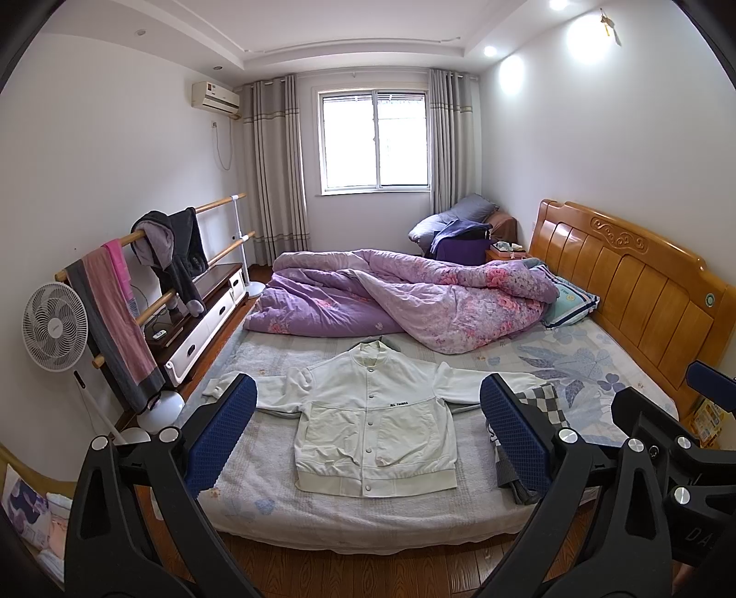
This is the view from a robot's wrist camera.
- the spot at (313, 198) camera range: 352.5 cm
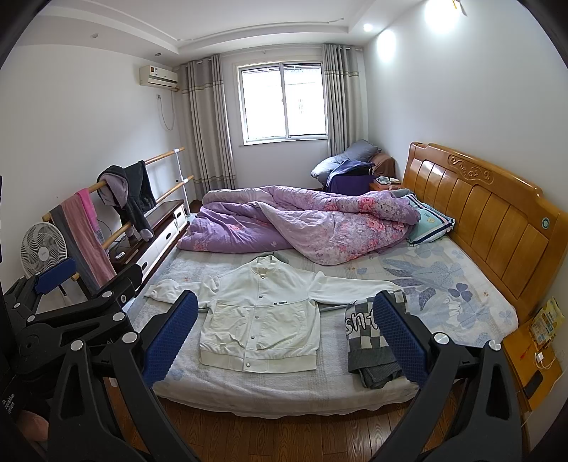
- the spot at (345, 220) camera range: 135.5 cm
